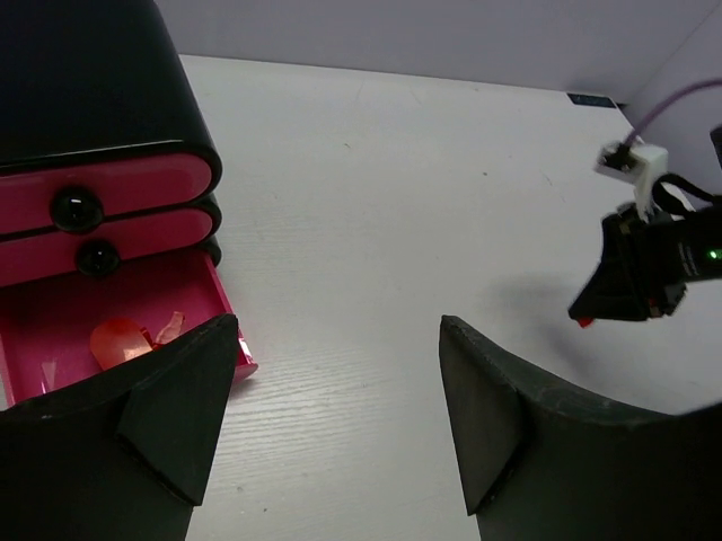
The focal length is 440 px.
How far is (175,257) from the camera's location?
0.43 meters

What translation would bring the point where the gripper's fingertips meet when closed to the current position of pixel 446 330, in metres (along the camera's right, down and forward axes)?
(0.034, 0.001, -0.012)

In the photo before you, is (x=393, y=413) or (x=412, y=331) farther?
(x=412, y=331)

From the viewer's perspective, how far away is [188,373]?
107 millimetres

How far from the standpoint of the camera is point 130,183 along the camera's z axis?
29.6 centimetres

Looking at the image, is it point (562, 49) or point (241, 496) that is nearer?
point (241, 496)

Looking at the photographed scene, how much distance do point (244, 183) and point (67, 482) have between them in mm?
486

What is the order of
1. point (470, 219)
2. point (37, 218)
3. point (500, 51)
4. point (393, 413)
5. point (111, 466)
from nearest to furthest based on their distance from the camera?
point (111, 466), point (37, 218), point (393, 413), point (470, 219), point (500, 51)

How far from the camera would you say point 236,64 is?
62.7cm

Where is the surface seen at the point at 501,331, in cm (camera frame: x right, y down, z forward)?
(17.0, 6.5, 50.4)

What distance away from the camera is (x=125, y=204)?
12.20 inches

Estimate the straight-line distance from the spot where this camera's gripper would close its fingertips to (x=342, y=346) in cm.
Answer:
30.1

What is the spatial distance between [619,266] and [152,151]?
15.78 inches

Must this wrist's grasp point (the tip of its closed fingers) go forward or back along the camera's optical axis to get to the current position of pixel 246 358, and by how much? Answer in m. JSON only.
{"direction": "forward", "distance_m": 0.227}

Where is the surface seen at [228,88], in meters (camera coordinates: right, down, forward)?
(-0.168, -0.253, 0.598)

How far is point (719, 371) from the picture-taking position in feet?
1.82

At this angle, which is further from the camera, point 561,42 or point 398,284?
point 561,42

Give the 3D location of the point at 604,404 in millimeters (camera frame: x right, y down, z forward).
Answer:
(44, 22, 76)

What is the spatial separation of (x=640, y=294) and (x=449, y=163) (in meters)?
0.32

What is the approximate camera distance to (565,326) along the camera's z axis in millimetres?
532

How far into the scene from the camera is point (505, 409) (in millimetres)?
84

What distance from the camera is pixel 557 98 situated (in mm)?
811

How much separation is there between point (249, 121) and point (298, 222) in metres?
0.17

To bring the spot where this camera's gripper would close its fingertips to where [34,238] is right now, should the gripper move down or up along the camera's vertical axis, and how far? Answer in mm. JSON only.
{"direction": "up", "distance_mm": 42}

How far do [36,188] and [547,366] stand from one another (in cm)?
49.6

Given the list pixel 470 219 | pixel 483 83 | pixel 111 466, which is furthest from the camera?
pixel 483 83

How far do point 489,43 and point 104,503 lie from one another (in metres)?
0.80
